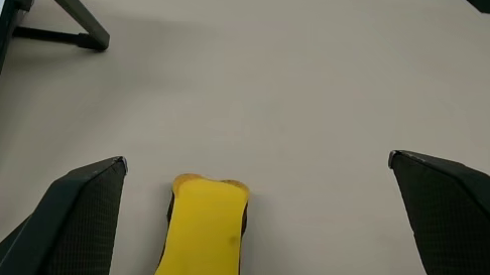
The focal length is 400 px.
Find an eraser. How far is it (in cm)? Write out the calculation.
Pixel: (199, 258)
Edges: (161, 253), (240, 265)
Size in pixels = √((240 - 161)² + (265 - 253)²) = 80 px
Actual size ≈ 3.1 cm
Distance from the camera = focal length × actual size / size in pixels = 400 × 3.1 / 80 = 15.5 cm
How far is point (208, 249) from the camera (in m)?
0.157
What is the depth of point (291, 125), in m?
0.254
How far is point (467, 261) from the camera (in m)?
0.072
